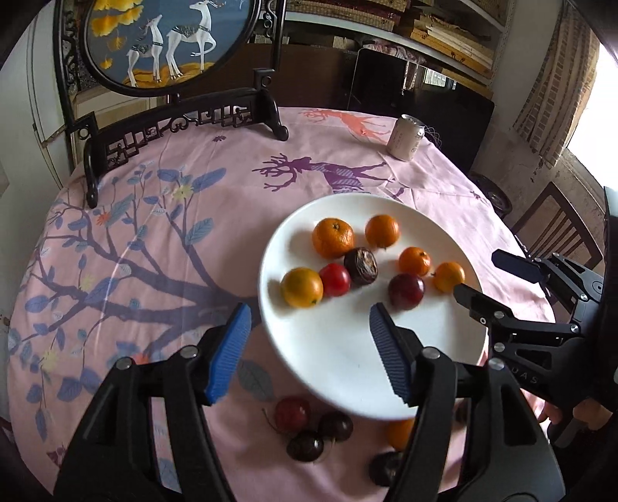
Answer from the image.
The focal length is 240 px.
How far off is the black stand @ (x=181, y=107) from the yellow-orange fruit @ (x=302, y=287)? Tell me briefly. ~36.8 cm
depth from camera for the orange @ (x=382, y=230)
Tell me briefly. Close to 25.5 cm.
Which is the more distant of the white plate @ (x=348, y=355) and the black stand @ (x=181, y=107)? Tell me briefly. It's the black stand.
